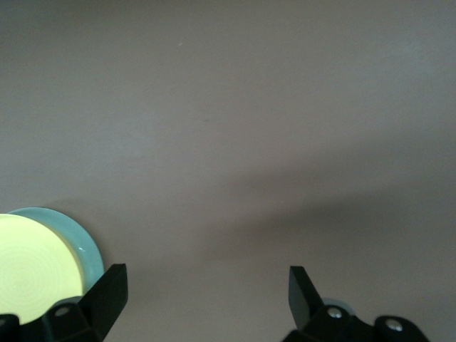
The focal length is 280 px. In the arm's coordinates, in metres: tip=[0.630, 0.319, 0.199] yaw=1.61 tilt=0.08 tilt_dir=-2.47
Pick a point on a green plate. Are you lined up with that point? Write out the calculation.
Green plate: at (85, 243)
Where the gripper would land: (227, 210)
Offset right in the image ≈ -0.182 m
Offset up in the image ≈ -0.038 m
Image right, in the arm's axes = (cos(yaw), sin(yaw)) = (cos(1.61), sin(1.61)) = (-0.039, 0.999)
Image up, in the arm's axes = (-sin(yaw), cos(yaw)) = (-0.999, -0.039)
Move = offset right × image right + offset up × image up = -0.182 × (-0.039, 0.999) + (-0.038) × (-0.999, -0.039) = (0.045, -0.180) m
New position = tip + move = (0.630, 0.319) + (0.045, -0.180) = (0.675, 0.139) m
Length of the move = √(0.045² + (-0.180)²) = 0.186 m
Lined up (within 0.02 m)? 0.186 ≥ 0.02, so no
